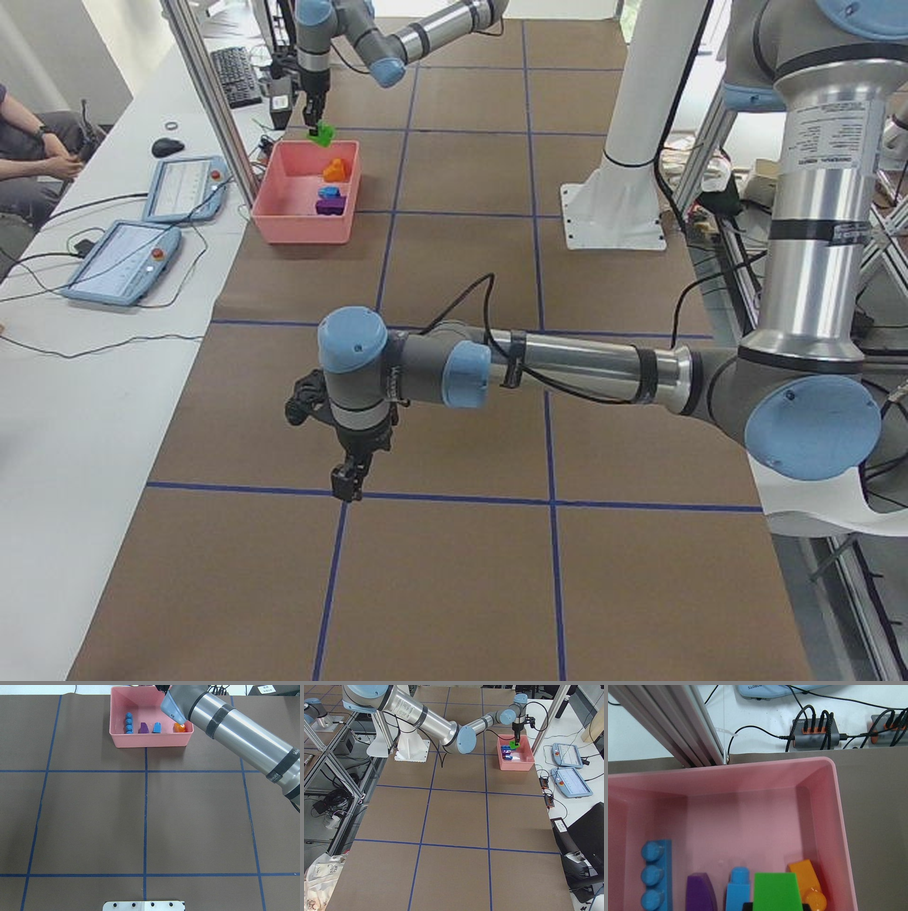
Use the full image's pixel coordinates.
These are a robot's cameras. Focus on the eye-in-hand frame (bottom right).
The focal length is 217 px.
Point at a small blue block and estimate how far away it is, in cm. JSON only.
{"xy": [740, 888], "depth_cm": 29.8}
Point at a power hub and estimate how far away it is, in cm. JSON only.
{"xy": [818, 733], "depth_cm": 45.7}
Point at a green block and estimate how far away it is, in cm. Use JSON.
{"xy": [777, 890], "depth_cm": 15.0}
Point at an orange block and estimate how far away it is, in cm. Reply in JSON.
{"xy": [807, 880], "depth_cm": 29.5}
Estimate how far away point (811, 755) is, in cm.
37.0
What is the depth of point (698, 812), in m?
0.353
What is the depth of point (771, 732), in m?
0.496
